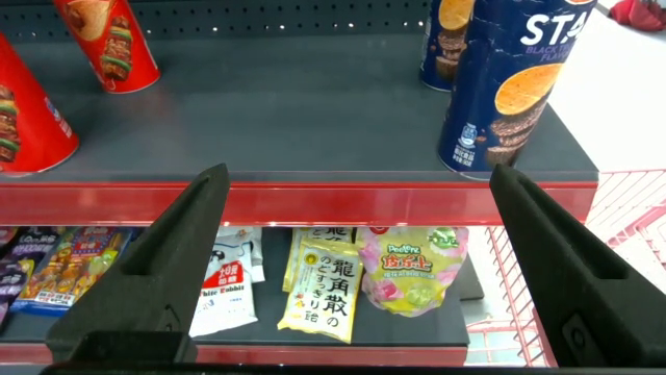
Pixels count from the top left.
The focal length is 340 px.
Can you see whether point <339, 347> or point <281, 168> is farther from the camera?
point <339, 347>

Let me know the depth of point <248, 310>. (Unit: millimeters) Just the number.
633

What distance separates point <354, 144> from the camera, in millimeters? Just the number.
304

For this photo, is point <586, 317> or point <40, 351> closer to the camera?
point <586, 317>

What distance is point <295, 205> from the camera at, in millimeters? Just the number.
273

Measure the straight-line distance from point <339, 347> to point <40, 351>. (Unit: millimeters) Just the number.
560

